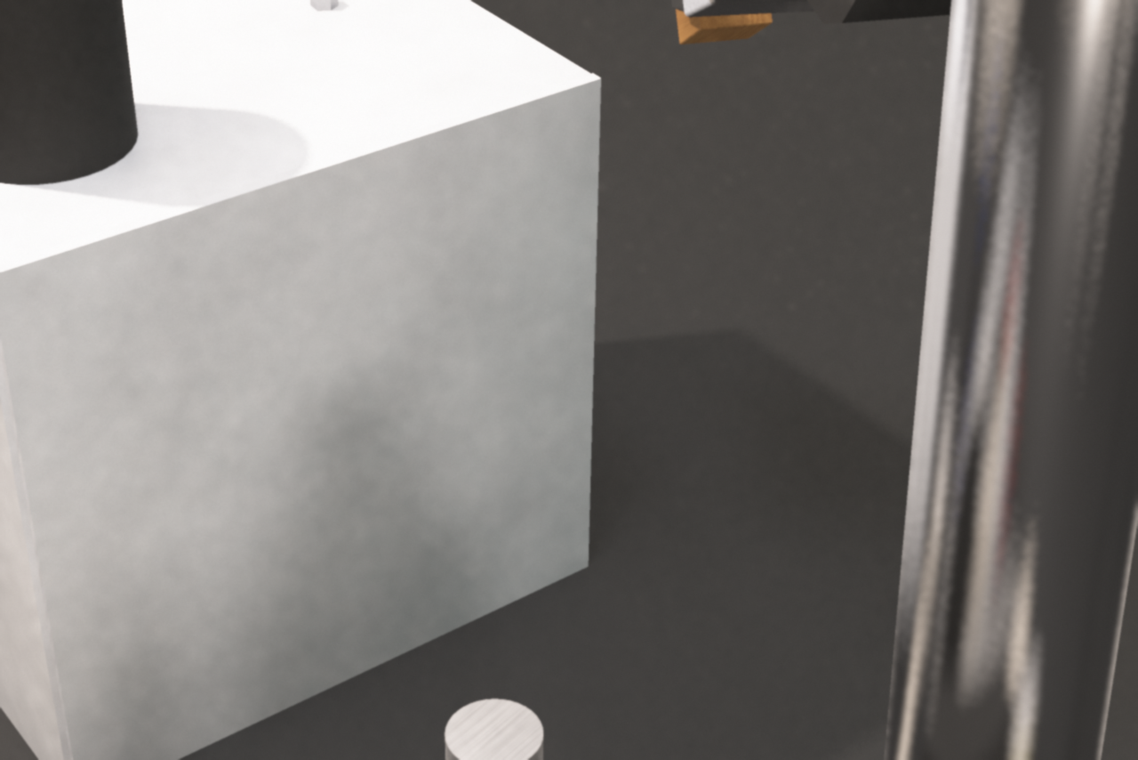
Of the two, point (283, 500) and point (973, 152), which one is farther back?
point (283, 500)

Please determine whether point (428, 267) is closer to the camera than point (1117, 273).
No

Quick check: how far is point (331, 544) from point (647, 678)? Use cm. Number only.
19.0

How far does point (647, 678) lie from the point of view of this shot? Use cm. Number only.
109.6

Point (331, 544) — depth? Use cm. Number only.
103.5

